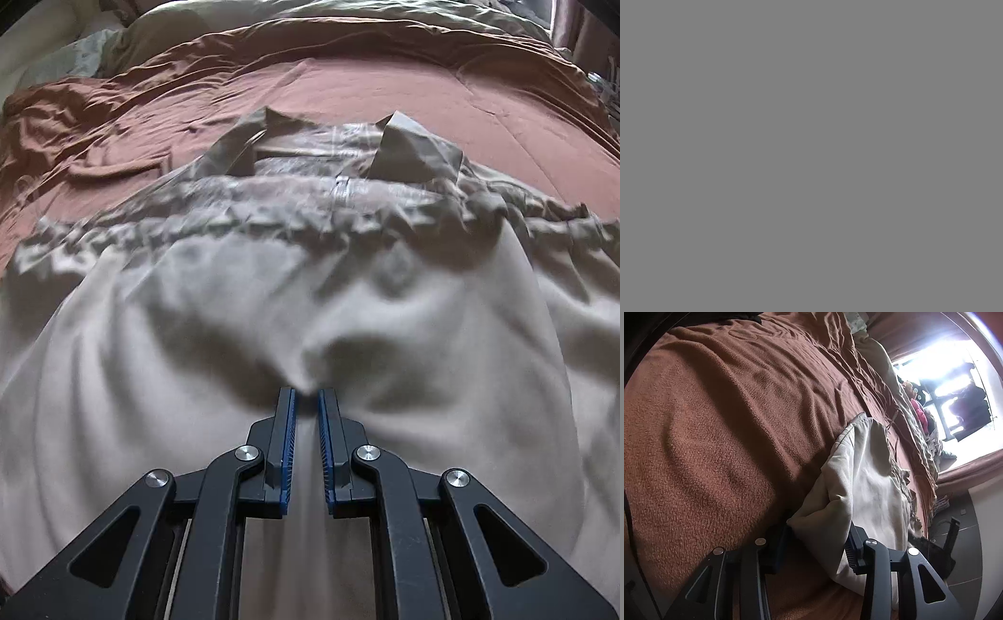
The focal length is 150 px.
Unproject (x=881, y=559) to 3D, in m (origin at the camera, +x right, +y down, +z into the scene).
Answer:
(0.034, 0.042, 0.060)

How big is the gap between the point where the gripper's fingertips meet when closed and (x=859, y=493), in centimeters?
7.2

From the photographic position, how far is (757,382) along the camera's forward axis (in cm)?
12.8

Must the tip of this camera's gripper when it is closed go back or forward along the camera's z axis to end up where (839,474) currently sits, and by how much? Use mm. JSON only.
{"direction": "back", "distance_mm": 25}

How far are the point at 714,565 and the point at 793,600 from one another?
7.2 centimetres

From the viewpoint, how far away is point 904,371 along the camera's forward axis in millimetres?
1459

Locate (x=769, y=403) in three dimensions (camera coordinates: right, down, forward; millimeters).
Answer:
(-46, -75, 133)

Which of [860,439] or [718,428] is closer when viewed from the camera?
[718,428]

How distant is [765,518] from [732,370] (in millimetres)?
151

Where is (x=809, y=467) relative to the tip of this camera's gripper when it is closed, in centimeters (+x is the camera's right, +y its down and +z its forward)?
(-0.5, -4.4, 1.6)

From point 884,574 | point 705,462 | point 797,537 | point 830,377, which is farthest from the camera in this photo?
point 830,377

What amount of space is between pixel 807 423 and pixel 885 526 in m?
0.18

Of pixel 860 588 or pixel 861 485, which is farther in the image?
pixel 861 485

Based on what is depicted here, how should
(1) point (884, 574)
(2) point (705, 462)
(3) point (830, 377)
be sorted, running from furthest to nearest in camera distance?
(3) point (830, 377)
(2) point (705, 462)
(1) point (884, 574)

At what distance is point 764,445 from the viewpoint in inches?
4.51

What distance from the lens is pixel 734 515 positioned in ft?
0.27

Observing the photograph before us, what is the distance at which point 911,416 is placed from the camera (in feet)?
2.96

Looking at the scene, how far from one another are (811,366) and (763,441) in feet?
0.80

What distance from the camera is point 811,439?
0.530 ft

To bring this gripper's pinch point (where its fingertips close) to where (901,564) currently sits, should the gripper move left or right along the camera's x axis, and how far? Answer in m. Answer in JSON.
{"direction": "right", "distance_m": 0.049}

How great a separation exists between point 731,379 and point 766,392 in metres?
0.04

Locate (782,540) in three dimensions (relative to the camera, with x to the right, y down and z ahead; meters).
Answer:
(-0.019, 0.040, 0.083)

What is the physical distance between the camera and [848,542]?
0.281 ft

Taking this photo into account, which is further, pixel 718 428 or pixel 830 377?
pixel 830 377

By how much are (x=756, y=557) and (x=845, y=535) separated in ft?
0.18

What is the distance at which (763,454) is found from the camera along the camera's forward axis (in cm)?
11.3

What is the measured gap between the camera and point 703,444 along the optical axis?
7.7 cm
